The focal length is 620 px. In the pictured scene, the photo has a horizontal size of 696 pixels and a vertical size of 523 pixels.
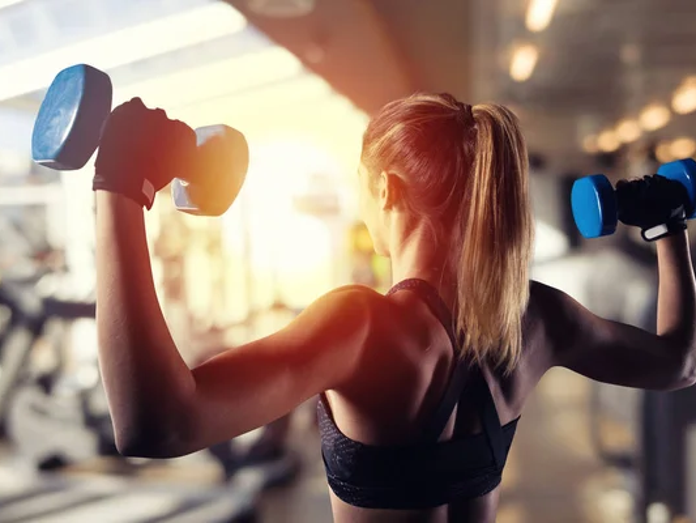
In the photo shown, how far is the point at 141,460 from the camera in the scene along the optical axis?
9.93 ft

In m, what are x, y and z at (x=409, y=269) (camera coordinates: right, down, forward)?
(0.08, 0.01, 0.80)

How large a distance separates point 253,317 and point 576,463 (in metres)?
1.87

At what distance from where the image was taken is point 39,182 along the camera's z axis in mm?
3158

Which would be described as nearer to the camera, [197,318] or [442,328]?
[442,328]

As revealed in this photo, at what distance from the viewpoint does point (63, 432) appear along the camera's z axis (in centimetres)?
302

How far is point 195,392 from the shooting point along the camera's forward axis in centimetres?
56

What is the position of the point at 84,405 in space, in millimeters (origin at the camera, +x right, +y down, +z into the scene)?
(-1294, 708, 3085)

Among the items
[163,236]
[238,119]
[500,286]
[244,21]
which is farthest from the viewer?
[238,119]

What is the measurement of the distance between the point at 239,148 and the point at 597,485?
8.17 feet

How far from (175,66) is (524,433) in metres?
2.45

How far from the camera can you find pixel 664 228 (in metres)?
0.92

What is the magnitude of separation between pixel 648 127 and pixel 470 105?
3.46m

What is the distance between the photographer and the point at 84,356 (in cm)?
331

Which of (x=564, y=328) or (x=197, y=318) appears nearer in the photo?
(x=564, y=328)

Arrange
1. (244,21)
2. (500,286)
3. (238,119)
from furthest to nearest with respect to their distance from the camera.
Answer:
(238,119)
(244,21)
(500,286)

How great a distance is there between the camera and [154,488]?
2756mm

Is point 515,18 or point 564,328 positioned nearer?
point 564,328

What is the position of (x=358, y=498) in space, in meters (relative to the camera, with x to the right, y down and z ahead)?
(0.01, 0.29, 0.75)

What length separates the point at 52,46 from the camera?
1595 millimetres

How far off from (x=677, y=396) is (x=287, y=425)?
1.70 m

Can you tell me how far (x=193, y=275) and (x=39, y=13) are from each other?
194cm

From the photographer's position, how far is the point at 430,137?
769 millimetres
